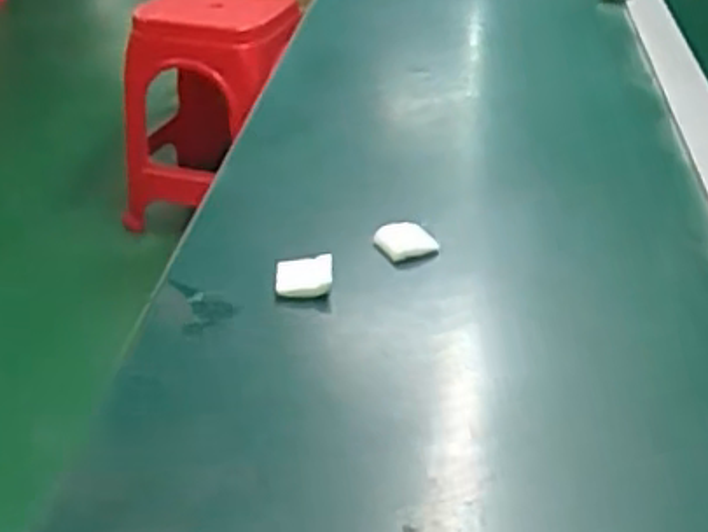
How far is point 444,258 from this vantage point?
2.311 feet

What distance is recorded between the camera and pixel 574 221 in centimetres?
79.3

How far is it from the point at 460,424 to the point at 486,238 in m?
0.233

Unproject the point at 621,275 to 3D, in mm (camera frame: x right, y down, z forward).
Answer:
(197, 7, 720)

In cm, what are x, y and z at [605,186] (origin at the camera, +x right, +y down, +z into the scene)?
(22.3, -7.0, 86.4)

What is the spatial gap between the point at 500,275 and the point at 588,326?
73 mm

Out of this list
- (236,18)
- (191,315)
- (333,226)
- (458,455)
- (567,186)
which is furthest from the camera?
(236,18)

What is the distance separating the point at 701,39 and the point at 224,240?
974mm

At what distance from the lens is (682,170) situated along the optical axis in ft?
2.719

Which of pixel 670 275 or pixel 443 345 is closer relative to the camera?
pixel 443 345

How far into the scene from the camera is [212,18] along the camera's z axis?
1.999 metres

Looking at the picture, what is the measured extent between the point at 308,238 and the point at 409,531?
0.908 ft

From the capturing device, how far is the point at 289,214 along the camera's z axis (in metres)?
0.763

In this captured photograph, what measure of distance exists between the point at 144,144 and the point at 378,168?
4.720ft

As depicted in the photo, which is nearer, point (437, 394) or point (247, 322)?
point (437, 394)

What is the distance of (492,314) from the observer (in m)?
0.641

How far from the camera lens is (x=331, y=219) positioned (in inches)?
29.00

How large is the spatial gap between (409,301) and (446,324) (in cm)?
3.7

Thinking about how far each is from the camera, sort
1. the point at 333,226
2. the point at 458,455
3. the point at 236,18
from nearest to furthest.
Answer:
the point at 458,455, the point at 333,226, the point at 236,18

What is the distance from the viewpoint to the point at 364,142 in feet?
2.819

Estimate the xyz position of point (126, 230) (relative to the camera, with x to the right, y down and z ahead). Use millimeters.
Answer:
(-509, -81, 2237)

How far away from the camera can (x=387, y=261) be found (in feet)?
2.260

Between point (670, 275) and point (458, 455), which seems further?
point (670, 275)
